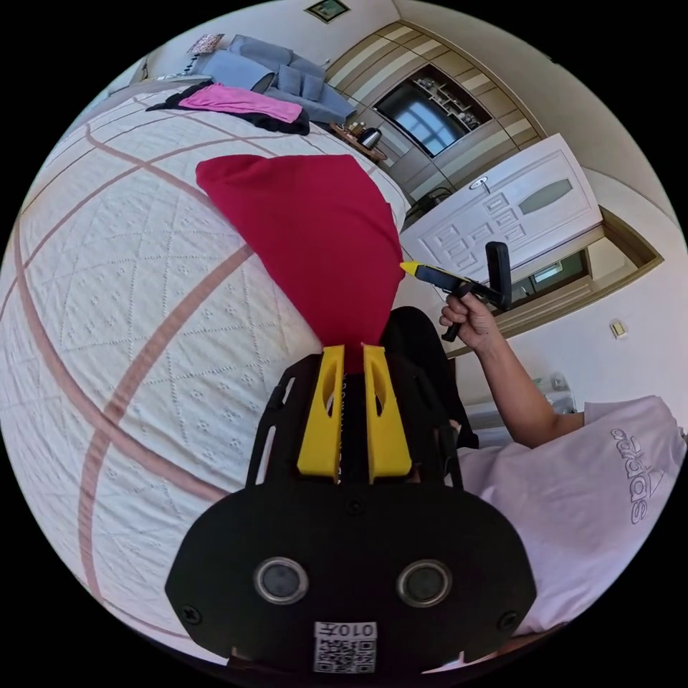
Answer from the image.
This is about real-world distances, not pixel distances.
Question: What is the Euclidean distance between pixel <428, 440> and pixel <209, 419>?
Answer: 13.1 centimetres.

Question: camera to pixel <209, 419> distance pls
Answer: 11.1 centimetres.

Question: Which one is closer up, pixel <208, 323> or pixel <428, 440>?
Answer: Pixel <428, 440>.

